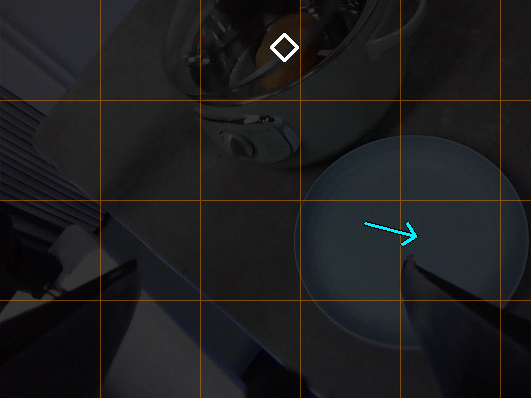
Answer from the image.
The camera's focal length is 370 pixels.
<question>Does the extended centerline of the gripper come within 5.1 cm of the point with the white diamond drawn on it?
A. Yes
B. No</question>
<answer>B</answer>
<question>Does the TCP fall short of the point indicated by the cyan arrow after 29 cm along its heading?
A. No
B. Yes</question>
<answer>A</answer>
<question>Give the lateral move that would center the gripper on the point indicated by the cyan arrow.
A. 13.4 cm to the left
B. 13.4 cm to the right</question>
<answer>B</answer>
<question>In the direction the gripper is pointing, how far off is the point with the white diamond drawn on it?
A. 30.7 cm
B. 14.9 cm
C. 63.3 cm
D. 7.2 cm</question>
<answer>A</answer>
